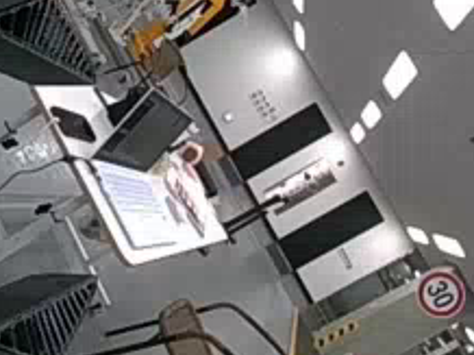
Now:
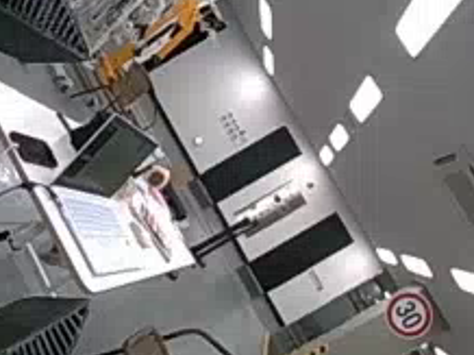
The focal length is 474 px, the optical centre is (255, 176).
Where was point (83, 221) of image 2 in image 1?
[122, 195]
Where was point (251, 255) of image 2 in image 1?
[280, 233]
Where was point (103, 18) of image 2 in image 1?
out of view
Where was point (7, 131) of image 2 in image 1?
[48, 106]
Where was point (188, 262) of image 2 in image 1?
[221, 237]
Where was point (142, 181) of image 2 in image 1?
[176, 157]
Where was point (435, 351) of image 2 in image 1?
[466, 332]
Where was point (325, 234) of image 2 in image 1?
[355, 212]
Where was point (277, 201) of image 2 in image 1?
[307, 179]
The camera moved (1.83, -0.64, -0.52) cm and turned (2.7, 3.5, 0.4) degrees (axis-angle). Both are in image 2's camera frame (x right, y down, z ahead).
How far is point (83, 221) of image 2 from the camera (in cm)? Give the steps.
Match in image 1: (122, 195)
Lens distortion: small
Corrected for the turn = (122, 195) rotated by (-2.7, -3.5, -0.4) degrees = (90, 219)
Disparity in x = 90 − 83 = 7 px, too small to triangulate
Estimated depth ≈ 116.6 cm
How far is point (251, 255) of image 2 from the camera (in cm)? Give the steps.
Match in image 1: (280, 233)
Lens distortion: small
Corrected for the turn = (280, 233) rotated by (-2.7, -3.5, -0.4) degrees = (252, 256)
Disparity in x = 252 − 251 = 1 px, too small to triangulate
Estimated depth ≈ 968.7 cm
